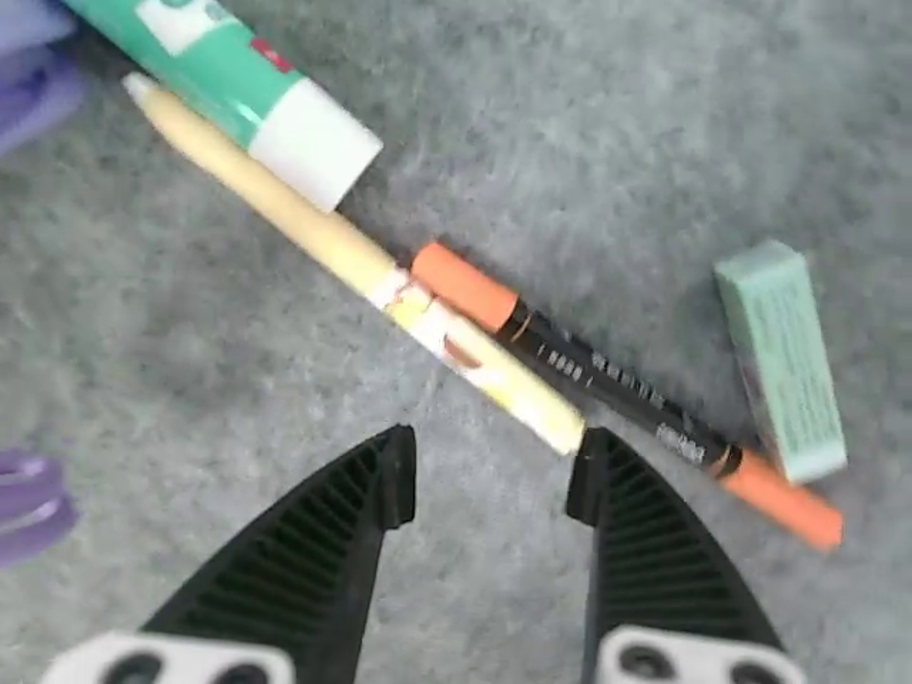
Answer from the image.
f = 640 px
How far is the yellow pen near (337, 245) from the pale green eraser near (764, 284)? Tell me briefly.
10.5 cm
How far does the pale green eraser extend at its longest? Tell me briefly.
I'd guess 6.5 cm.
